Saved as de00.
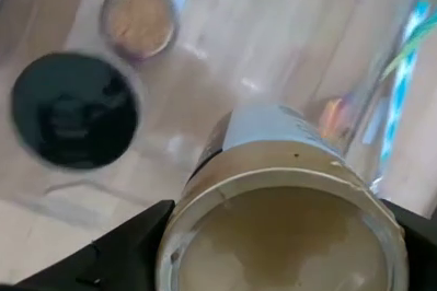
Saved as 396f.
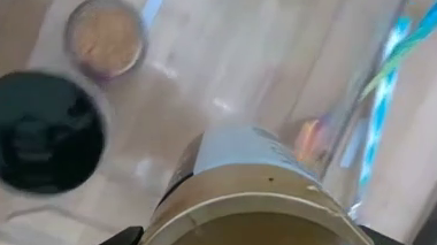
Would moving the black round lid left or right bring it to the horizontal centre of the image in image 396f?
Right
